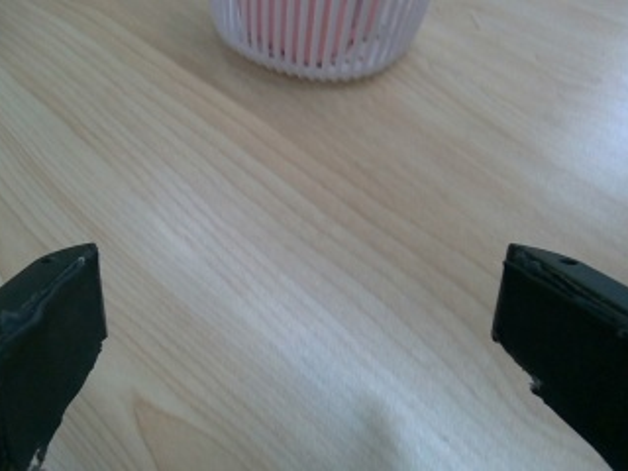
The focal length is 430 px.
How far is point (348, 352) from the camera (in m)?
0.160
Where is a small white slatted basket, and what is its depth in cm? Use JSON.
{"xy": [320, 40], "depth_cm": 21.3}
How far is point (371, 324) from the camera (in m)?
0.165
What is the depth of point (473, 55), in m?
0.249
